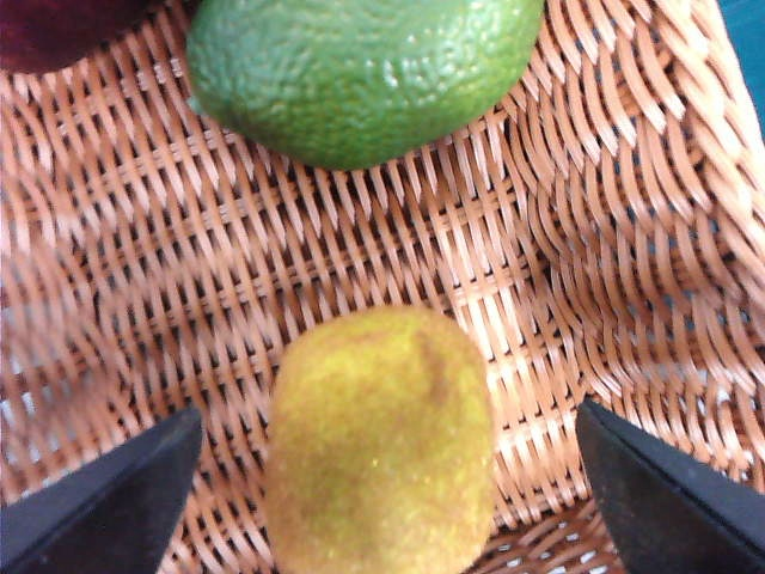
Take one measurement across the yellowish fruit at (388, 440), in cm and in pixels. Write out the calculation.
True size ≈ 5.1 cm
Edges: (269, 440), (495, 440)
Apparent size = 495 - 269 = 226 px
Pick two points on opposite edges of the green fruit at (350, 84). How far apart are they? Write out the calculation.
True size ≈ 7.4 cm
Edges: (191, 84), (514, 84)
Apparent size = 514 - 191 = 323 px
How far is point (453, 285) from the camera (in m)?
0.16
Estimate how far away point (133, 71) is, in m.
0.16
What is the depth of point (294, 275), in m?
0.16
